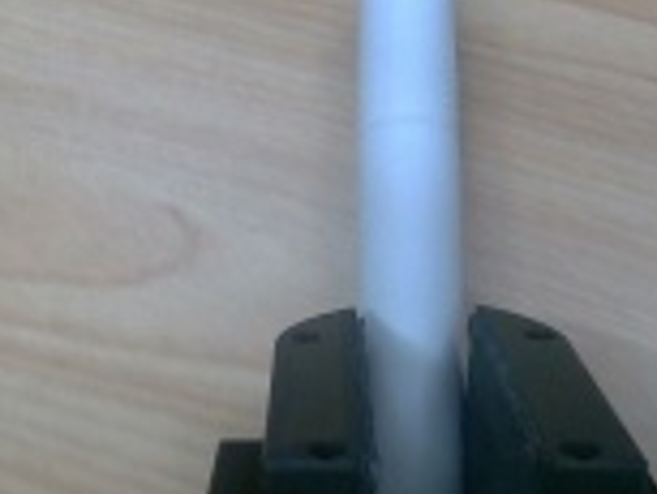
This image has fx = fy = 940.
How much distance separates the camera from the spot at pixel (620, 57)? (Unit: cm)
The depth of the spot at pixel (620, 57) is 13.6 cm.
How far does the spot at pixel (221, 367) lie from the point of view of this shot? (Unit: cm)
Along the camera's viewing axis, the spot at pixel (221, 367) is 12.4 cm out.
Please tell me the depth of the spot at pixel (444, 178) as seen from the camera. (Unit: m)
The estimated depth of the spot at pixel (444, 178) from the camera is 0.109 m.
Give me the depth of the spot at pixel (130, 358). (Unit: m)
Along the camera's viewing axis, the spot at pixel (130, 358) is 0.126 m out.
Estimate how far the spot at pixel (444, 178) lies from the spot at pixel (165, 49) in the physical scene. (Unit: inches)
Going straight from the spot at pixel (165, 49) to the spot at pixel (444, 178) covers 2.2 in.
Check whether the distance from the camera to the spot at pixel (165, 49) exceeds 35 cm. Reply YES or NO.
NO.
